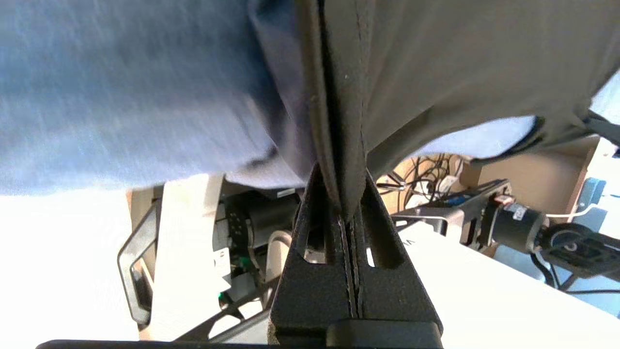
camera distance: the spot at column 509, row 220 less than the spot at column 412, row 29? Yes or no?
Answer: no
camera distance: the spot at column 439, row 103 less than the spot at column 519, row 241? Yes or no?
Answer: yes
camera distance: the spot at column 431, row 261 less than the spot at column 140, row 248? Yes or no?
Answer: yes
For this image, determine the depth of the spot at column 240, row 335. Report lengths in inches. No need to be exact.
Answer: 11
